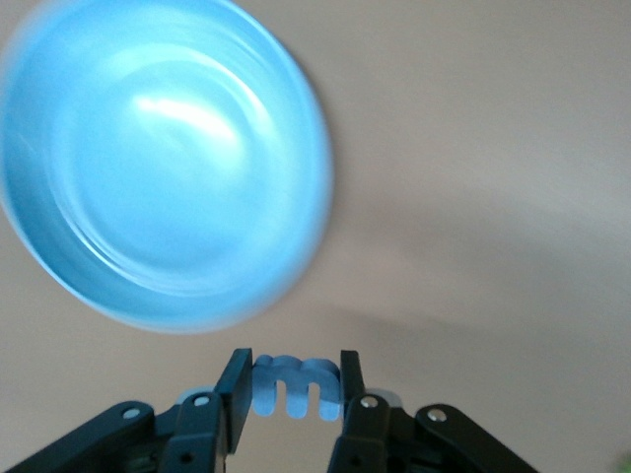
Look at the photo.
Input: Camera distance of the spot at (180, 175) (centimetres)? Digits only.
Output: 23.8
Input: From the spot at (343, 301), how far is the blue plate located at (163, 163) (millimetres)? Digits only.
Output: 145
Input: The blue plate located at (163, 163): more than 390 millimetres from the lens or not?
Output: no
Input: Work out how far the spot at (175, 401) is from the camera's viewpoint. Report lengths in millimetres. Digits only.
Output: 281
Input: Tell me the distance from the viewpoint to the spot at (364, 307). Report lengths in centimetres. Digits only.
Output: 25.5
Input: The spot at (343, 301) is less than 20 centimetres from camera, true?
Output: no
